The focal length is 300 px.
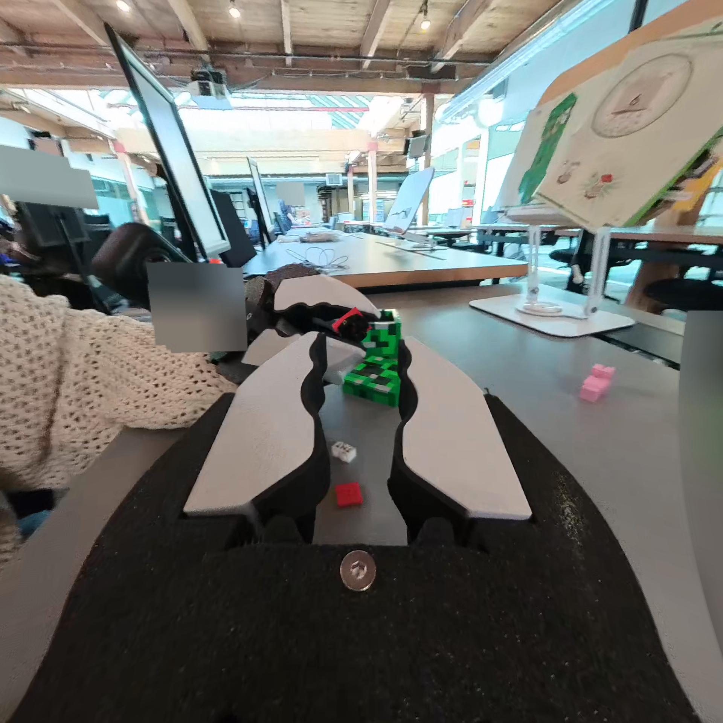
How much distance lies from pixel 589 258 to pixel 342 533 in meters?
2.31

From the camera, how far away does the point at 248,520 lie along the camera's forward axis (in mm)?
62

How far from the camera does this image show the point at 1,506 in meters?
0.27

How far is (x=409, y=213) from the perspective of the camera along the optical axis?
1079 millimetres

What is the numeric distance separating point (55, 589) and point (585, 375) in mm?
461

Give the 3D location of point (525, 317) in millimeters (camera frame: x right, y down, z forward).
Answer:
(279, -74, 514)

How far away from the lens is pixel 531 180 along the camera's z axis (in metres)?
0.53

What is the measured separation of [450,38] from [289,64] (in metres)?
2.49

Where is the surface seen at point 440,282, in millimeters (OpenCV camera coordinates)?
(197, -198, 762)

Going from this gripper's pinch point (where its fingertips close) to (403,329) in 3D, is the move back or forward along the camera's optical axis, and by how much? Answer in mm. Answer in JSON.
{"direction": "forward", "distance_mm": 356}

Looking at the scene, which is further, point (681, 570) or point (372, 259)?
point (372, 259)

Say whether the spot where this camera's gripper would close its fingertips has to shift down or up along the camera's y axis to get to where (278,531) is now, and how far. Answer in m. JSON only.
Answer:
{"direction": "down", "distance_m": 0.042}

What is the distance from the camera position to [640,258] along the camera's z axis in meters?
1.63

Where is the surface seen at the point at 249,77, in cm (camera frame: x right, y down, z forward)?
(-171.8, -435.7, 465.1)

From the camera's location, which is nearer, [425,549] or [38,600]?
[425,549]

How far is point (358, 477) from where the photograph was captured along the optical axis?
220 millimetres

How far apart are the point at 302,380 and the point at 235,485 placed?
0.04m

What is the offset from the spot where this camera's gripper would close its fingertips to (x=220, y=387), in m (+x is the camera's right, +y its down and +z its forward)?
(-0.130, 0.034, 0.136)

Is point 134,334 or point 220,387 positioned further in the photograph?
point 134,334

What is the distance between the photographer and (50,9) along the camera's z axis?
3484 millimetres

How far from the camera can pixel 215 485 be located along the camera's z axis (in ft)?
0.22

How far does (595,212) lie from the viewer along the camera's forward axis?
1.169 ft

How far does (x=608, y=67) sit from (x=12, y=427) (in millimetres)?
813

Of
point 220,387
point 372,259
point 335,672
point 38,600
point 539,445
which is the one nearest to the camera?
point 335,672

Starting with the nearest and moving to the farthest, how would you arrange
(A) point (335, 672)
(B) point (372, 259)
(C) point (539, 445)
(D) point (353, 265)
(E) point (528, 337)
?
1. (A) point (335, 672)
2. (C) point (539, 445)
3. (E) point (528, 337)
4. (D) point (353, 265)
5. (B) point (372, 259)

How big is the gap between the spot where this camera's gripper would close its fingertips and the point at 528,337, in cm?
39.2

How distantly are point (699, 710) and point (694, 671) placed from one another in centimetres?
1.3
